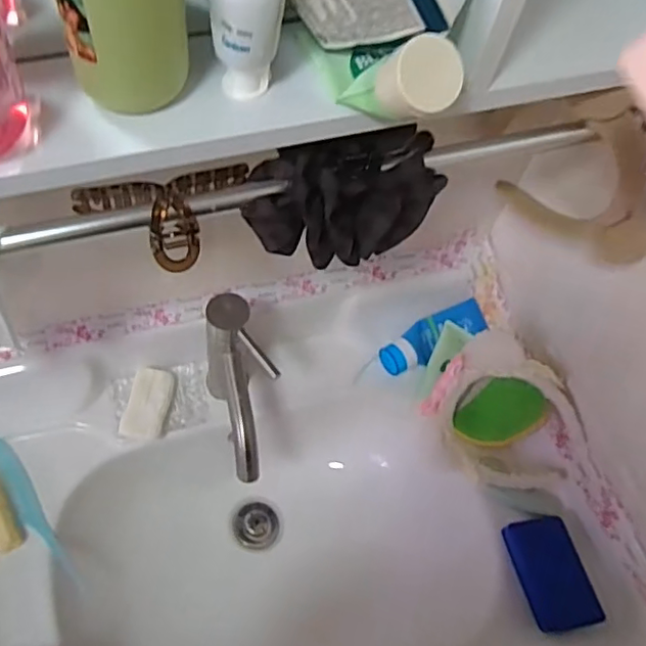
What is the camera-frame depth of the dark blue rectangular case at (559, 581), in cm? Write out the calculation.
Opposite edges: (530, 519), (574, 629)
Physical size across the line of sight ≈ 12.4 cm
Size in the image = √((574 - 530)² + (629 - 519)²) = 118 px
Focal length ≈ 600 px
Distance = focal length × physical size / size in the image = 600 × 12.4 / 118 = 63.1 cm
